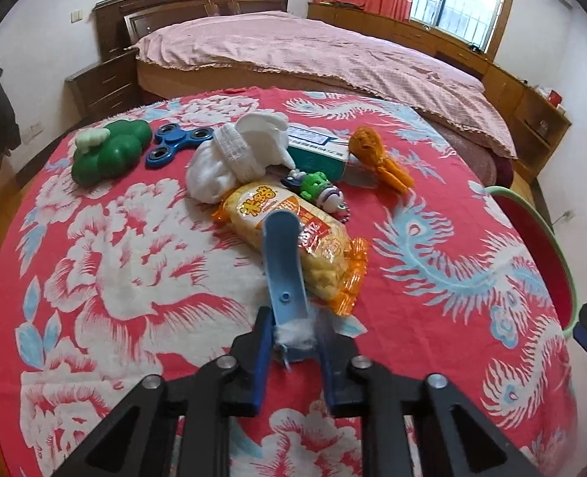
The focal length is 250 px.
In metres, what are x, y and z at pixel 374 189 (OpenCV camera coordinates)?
(0.067, -0.041, 0.198)

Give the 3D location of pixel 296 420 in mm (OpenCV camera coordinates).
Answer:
(1, 87, 97)

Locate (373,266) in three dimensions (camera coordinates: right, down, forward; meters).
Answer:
(0.050, 0.018, 0.152)

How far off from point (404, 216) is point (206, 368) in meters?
0.17

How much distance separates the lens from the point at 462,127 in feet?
1.76

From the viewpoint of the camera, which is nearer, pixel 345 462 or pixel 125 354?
pixel 345 462

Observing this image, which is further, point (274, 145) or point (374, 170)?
point (374, 170)

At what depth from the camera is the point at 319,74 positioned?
0.67m

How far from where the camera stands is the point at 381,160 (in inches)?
7.31

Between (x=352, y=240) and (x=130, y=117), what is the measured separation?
0.33 meters

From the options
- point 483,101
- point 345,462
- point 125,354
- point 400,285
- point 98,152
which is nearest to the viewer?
point 345,462

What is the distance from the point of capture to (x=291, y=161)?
0.16 meters

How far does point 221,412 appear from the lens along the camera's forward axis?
0.06 m

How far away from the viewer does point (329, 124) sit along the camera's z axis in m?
0.26

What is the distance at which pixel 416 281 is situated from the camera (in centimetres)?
14.8

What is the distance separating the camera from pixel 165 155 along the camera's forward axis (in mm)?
194

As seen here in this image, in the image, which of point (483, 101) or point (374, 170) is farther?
point (483, 101)

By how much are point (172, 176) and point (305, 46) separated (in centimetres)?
94.3

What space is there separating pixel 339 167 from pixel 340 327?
11.1 cm

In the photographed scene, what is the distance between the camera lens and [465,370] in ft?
0.37

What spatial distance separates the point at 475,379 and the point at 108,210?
0.964 ft

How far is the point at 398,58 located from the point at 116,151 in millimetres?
1369

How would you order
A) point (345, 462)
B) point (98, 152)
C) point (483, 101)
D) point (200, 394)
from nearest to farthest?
1. point (200, 394)
2. point (345, 462)
3. point (98, 152)
4. point (483, 101)
